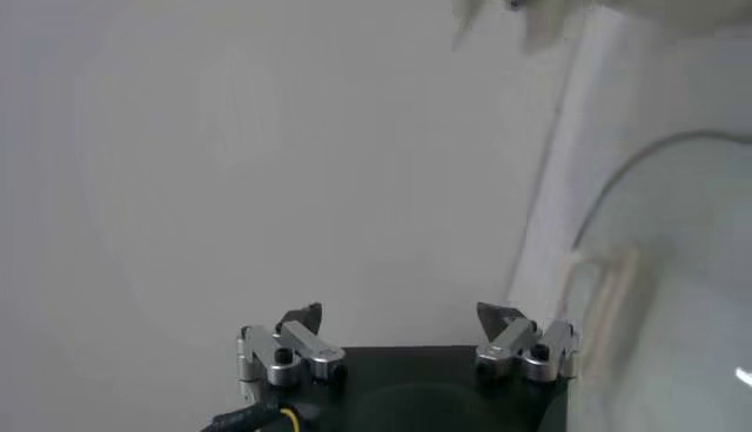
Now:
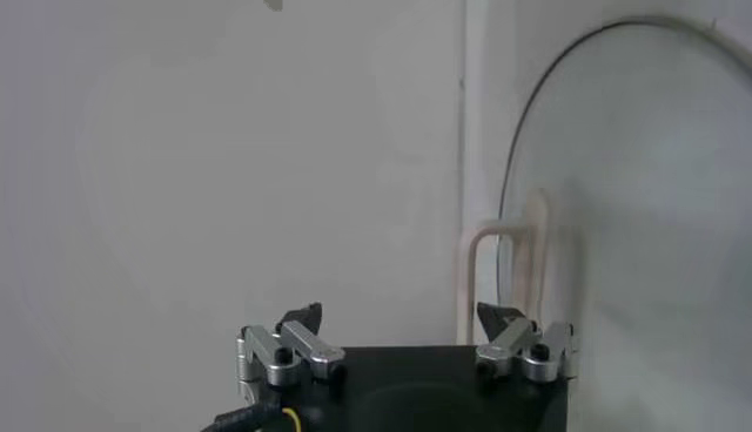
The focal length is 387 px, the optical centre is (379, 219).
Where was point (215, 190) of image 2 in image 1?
[321, 158]
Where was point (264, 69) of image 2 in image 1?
[386, 62]
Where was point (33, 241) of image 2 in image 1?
[164, 168]
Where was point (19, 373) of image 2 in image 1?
[133, 273]
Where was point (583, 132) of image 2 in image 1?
[679, 202]
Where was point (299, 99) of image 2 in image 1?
[410, 93]
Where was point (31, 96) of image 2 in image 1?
[187, 48]
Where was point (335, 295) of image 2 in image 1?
[402, 268]
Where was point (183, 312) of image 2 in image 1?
[271, 254]
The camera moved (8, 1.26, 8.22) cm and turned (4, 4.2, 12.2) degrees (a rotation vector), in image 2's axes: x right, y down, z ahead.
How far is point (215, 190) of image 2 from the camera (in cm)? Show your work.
Match in image 1: (321, 158)
Lens distortion: small
With the camera's turn undone = (321, 158) rotated by (-4, -4.2, -12.2) degrees = (283, 201)
Parallax in x = 283 − 215 = 68 px
Pixels from centre = 283 − 379 = -96 px
Depth = (focal length × move right − pixels from centre × move ahead) ÷ parallax = (387 × 8 − (-96) × 8.22) ÷ 68 = (3096 − (-789.12)) ÷ 68 = 3885.12 ÷ 68 = 57.1 cm
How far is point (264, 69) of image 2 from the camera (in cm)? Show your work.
Match in image 1: (386, 62)
Lens distortion: small
With the camera's turn undone = (386, 62) rotated by (-4, -4.2, -12.2) degrees = (328, 97)
Parallax in x = 328 − 264 = 64 px
Pixels from centre = 328 − 379 = -51 px
Depth = (focal length × move right − pixels from centre × move ahead) ÷ parallax = (387 × 8 − (-51) × 8.22) ÷ 64 = (3096 − (-419.22)) ÷ 64 = 3515.22 ÷ 64 = 54.9 cm
